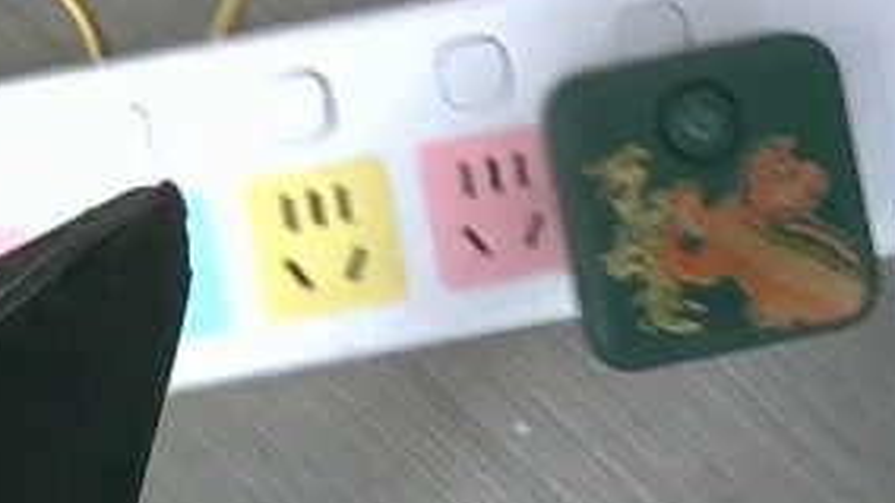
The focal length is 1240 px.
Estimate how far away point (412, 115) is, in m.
0.287
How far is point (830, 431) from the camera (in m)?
0.314
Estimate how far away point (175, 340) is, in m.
0.144
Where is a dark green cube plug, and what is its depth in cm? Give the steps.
Pixel: (706, 166)
Endpoints: (683, 56), (742, 351)
Size in the image = √((742 - 683)² + (351 - 56)²) = 301 px
Physical size ≈ 5.5 cm
Distance from the camera = focal length × physical size / size in the image = 1240 × 5.5 / 301 = 22.7 cm
